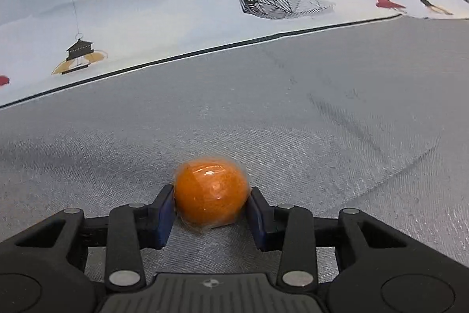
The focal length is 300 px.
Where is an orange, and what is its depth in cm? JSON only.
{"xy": [211, 189], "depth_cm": 12.2}
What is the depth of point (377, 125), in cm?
18.7
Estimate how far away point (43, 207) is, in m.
0.159
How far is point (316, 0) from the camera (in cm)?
36.7
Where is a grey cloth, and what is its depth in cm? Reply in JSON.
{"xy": [402, 120], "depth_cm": 18.8}
